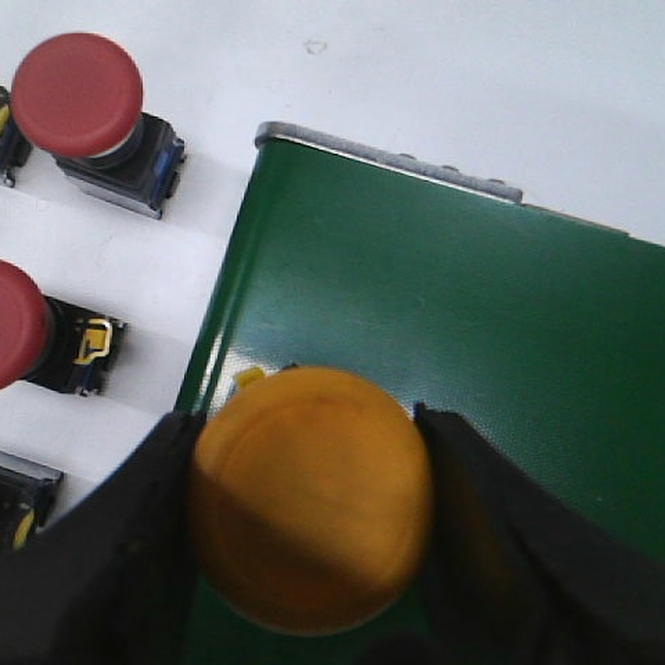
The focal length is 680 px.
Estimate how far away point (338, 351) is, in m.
0.193
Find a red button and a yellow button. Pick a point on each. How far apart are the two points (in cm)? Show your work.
Red button: at (78, 93), depth ≈ 19.7 cm
Yellow button: at (309, 491), depth ≈ 10.1 cm
Offset in the image plane ≈ 11.0 cm
Depth offset = 19.7 - 10.1 = 9.6 cm
Distance = √(offset in the image plane² + depth offset²) = √(11.0² + 9.6²) = 14.6 cm
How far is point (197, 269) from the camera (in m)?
0.266
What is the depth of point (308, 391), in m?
0.105
